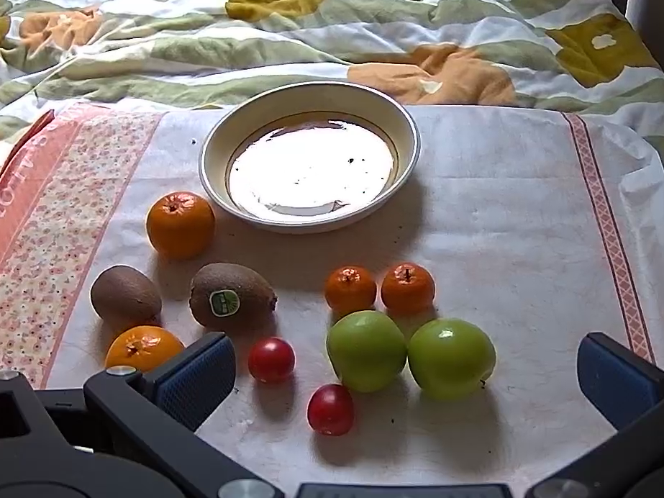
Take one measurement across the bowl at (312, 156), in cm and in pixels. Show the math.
Physical size ≈ 20.1 cm
Opposite edges: (199, 156), (418, 156)
Size in the image = 418 - 199 = 219 px
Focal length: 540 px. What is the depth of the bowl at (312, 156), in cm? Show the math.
Distance from the camera = focal length * physical size / size in the image = 540 * 20.1 / 219 = 49.6 cm
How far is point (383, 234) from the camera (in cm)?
44.9
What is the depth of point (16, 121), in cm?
90.4
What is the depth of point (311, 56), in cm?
97.7
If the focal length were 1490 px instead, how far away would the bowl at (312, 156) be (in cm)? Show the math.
Distance from the camera = focal length * physical size / size in the image = 1490 * 20.1 / 219 = 136.8 cm
